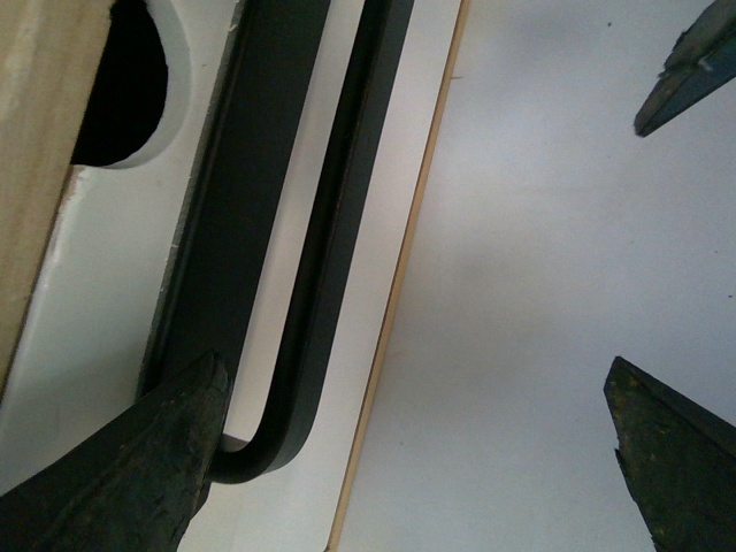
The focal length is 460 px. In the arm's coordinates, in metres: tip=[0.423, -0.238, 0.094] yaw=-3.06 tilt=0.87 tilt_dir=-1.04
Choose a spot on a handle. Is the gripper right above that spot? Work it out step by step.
Handle: at (334, 230)
Where the gripper would land: (516, 390)
Error right in the image ~ -0.008 m
Error up in the image ~ 0.030 m
Image right, in the arm's axes = (cos(yaw), sin(yaw)) = (cos(-3.06), sin(-3.06)) = (-0.997, -0.082)
Image up, in the arm's axes = (-sin(yaw), cos(yaw)) = (0.082, -0.997)
Move = error right * image right + error up * image up = -0.008 * (-0.997, -0.082) + 0.030 * (0.082, -0.997) = (0.010, -0.029) m
Goal = tip + move = (0.423, -0.238) + (0.010, -0.029) = (0.433, -0.267) m
Distance to move = sqrt(0.010**2 + (-0.029)**2) = 0.031 m
Lined up (within 0.02 m)? 0.031 >= 0.02, so no
